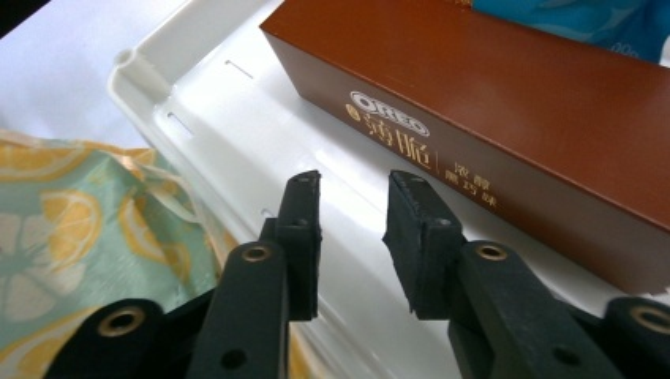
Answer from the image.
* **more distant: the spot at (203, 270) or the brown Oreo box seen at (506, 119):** the spot at (203, 270)
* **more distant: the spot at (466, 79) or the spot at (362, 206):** the spot at (362, 206)
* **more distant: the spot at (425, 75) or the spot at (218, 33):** the spot at (218, 33)
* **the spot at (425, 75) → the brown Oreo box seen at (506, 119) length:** 3.5 centimetres
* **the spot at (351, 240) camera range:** 16.7 centimetres
